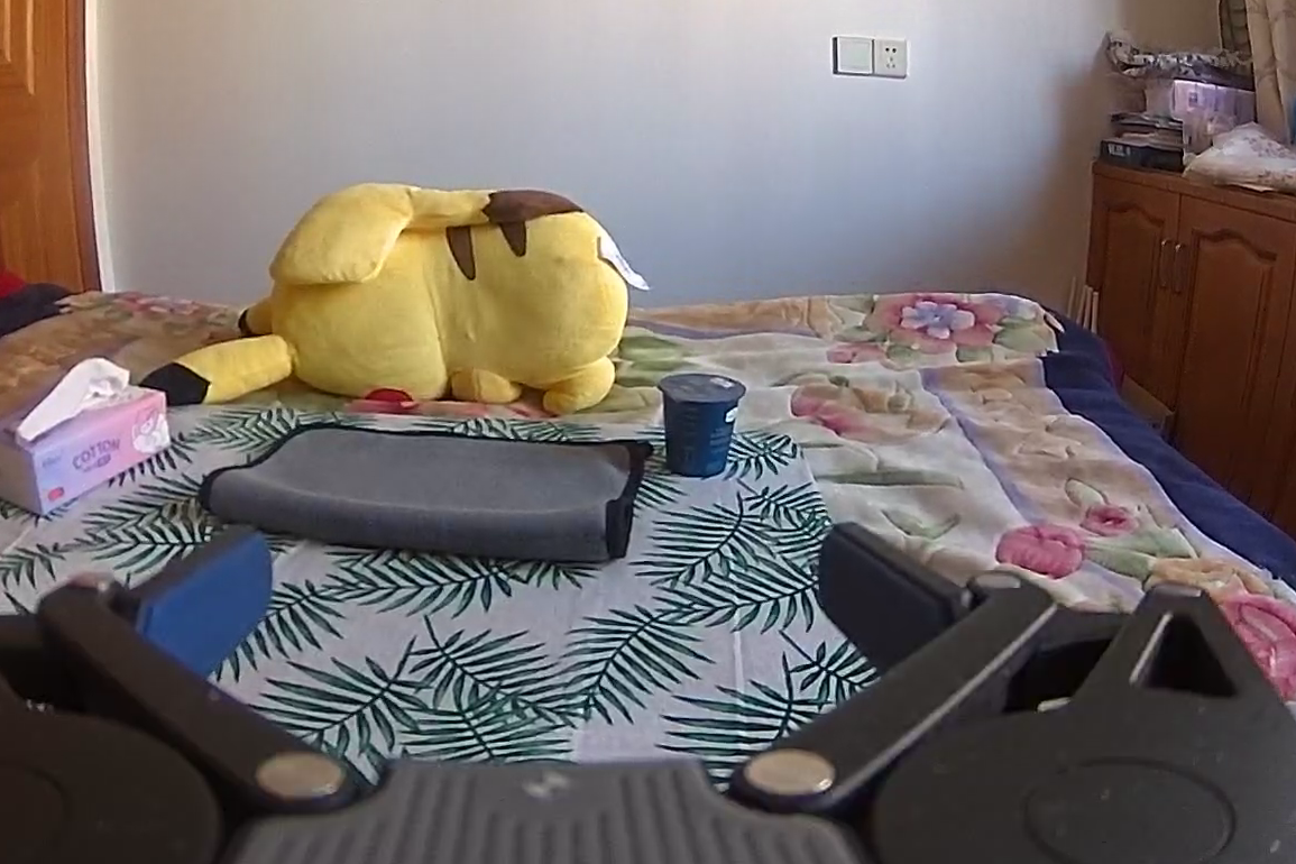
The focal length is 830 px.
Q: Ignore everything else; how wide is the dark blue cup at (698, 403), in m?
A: 0.051 m
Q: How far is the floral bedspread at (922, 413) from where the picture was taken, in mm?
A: 755 mm
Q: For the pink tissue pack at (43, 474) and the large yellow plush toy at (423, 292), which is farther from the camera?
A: The large yellow plush toy
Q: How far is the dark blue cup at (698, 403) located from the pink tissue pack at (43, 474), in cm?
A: 47.9 cm
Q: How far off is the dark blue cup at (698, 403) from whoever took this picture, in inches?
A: 23.4 in
